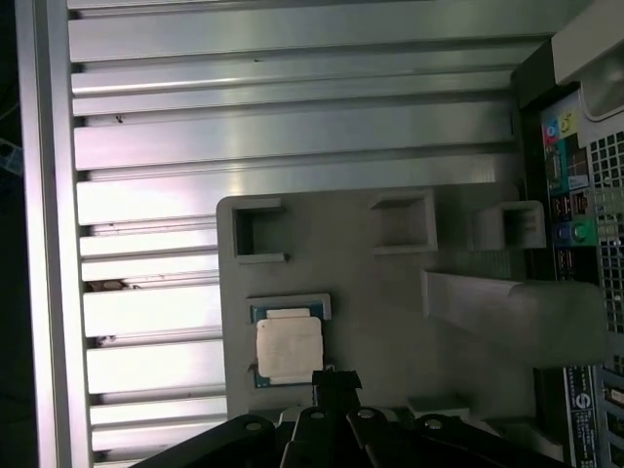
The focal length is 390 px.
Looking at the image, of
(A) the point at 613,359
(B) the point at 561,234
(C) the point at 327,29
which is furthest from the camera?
(C) the point at 327,29

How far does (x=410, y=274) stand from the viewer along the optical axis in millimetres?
272

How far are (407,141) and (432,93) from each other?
4.2 cm

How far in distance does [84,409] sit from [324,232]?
21.0 cm

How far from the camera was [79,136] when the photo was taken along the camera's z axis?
10.83 inches

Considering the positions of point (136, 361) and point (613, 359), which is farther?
point (136, 361)

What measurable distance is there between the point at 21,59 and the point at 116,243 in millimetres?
150

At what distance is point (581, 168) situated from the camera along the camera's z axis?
0.764ft

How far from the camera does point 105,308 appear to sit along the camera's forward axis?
0.272 meters

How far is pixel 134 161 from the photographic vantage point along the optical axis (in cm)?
27.6

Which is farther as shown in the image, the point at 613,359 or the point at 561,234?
the point at 561,234

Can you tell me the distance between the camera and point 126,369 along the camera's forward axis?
27.1cm

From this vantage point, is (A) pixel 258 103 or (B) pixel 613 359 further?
(A) pixel 258 103

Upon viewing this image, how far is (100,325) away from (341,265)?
176 mm

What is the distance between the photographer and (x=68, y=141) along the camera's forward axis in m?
0.274

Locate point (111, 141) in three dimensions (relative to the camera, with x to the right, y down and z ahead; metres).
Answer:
(-0.144, -0.070, 0.276)

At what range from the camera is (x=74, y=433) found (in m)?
0.267

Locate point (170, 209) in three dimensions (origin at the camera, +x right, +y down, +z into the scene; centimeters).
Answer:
(-10.1, -2.1, 27.5)

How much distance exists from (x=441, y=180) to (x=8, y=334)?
4.175ft

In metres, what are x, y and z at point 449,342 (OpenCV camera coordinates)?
(0.098, 0.073, 0.271)

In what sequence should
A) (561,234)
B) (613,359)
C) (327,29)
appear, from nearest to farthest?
1. (613,359)
2. (561,234)
3. (327,29)

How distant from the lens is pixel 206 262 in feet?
0.902
